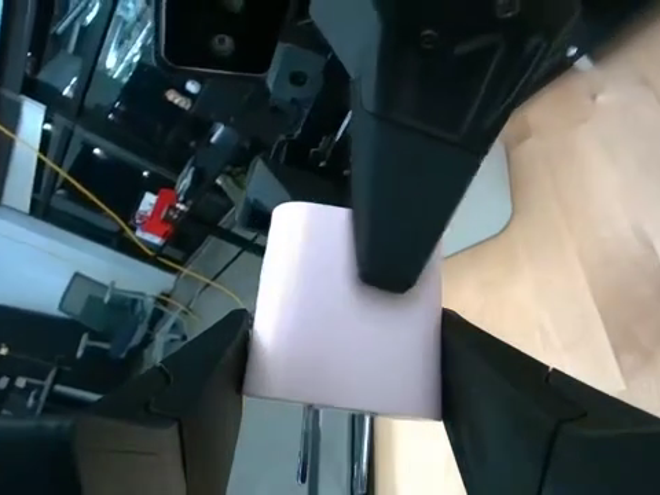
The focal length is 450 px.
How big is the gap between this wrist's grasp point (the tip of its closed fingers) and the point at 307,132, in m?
0.086

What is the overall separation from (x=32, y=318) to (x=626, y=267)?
4.554 metres

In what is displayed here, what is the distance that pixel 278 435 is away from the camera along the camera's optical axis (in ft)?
7.123

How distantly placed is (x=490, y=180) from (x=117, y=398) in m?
0.463

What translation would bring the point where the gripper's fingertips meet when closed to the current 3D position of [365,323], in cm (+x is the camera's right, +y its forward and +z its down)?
(0.6, -1.5, -0.4)

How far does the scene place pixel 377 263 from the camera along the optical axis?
9.2 cm

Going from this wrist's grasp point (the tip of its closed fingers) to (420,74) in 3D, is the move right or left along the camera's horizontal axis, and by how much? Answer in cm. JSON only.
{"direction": "right", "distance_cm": 1.9}

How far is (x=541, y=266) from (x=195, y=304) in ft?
13.634

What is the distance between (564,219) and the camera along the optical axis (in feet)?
1.294

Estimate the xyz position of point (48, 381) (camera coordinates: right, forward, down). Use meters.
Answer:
(-2.108, 3.139, 1.005)

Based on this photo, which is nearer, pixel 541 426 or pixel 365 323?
pixel 541 426

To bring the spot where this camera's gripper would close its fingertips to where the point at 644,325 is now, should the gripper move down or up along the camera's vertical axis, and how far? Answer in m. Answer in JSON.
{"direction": "down", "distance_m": 0.032}

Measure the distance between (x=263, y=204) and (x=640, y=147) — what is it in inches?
13.20

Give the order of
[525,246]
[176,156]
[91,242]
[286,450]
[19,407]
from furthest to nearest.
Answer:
1. [91,242]
2. [176,156]
3. [19,407]
4. [286,450]
5. [525,246]

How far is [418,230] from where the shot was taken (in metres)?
0.097

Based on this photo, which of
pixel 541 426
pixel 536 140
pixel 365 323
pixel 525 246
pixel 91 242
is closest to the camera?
pixel 541 426

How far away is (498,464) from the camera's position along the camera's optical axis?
0.253 feet

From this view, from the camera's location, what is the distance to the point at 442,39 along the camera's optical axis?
0.349 ft

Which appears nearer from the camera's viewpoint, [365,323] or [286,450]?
[365,323]

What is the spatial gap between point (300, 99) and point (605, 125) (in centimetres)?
34.6

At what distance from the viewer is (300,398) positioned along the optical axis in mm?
88

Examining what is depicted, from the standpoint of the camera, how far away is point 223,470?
8.3 cm

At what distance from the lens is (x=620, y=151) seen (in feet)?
1.245

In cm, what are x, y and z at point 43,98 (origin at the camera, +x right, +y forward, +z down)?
(-233.8, 343.0, -121.7)

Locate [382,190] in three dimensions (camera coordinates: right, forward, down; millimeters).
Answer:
(11, 96, -12)

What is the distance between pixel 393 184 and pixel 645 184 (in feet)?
1.112

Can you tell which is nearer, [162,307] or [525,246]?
[525,246]
